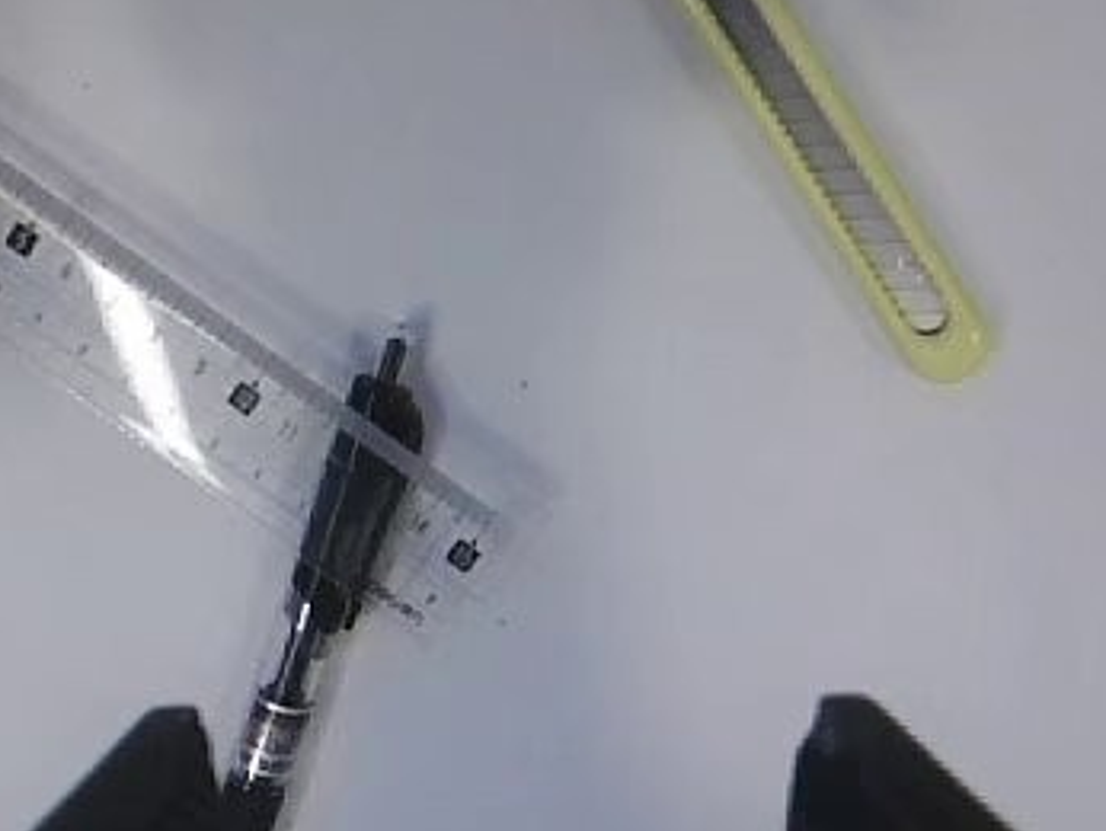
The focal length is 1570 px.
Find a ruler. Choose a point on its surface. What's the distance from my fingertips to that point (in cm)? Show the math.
Where the fingertips would meet: pixel (491, 749), depth ~ 12.1 cm
Ruler: pixel (49, 263), depth ~ 28.9 cm
Forward = object depth - fingertip depth = 28.9 - 12.1 = 16.8 cm
Right of the fingertips ~ -8.3 cm
Down from the fingertips ~ -5.4 cm
Distance = sqrt(forward**2 + right**2 + down**2) = sqrt(16.8**2 + (-8.3)**2 + (-5.4)**2) = 19.5 cm
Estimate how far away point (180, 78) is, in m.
0.29
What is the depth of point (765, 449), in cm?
28.9
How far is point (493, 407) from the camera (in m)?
0.29
